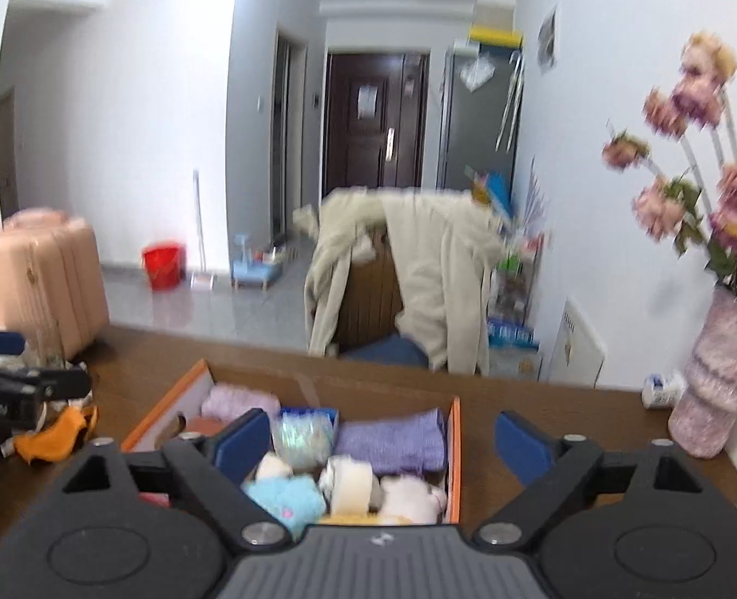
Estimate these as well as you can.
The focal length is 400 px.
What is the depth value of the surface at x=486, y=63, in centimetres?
Approximately 239.6 cm.

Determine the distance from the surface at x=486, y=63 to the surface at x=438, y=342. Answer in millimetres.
Approximately 2302 mm.

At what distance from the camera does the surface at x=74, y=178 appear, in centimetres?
Approximately 277.5 cm.

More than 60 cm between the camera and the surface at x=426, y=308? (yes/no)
Yes.

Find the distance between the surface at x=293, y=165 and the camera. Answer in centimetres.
Approximately 393.1 cm.

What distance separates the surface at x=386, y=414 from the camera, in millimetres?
Approximately 465 mm.

